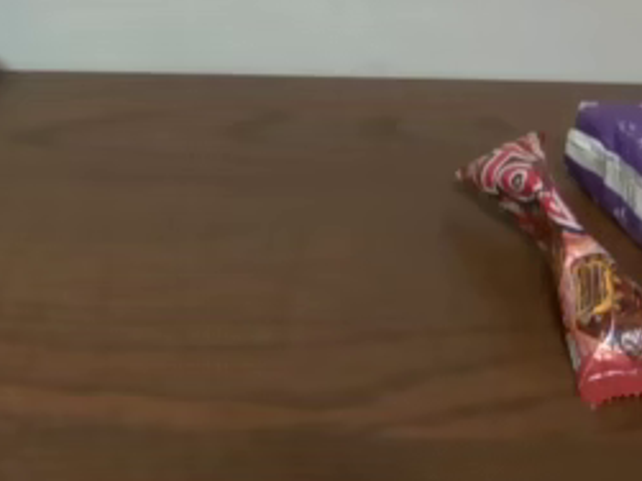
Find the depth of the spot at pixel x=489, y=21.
Depth: 58.5 cm.

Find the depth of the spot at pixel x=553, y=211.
Depth: 40.6 cm.

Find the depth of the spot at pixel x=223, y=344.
Depth: 35.9 cm.

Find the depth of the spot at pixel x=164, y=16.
Depth: 55.6 cm.

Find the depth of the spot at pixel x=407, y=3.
Depth: 57.0 cm.

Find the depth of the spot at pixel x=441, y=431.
Depth: 32.9 cm.

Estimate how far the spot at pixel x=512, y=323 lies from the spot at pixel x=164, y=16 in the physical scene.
The distance is about 31.9 cm.

